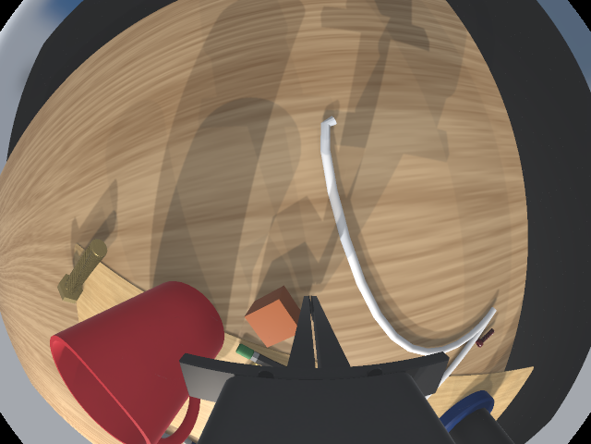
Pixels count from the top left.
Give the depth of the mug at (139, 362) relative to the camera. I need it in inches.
Approx. 2.7 inches.
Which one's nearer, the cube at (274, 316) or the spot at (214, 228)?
The cube at (274, 316).
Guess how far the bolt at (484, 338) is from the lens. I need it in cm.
Approx. 13.5 centimetres.
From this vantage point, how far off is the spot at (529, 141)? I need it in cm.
Approx. 68.3 centimetres.
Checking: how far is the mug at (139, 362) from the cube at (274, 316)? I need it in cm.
Approx. 8.3 centimetres.
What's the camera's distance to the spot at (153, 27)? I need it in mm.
Approx. 152 millimetres.
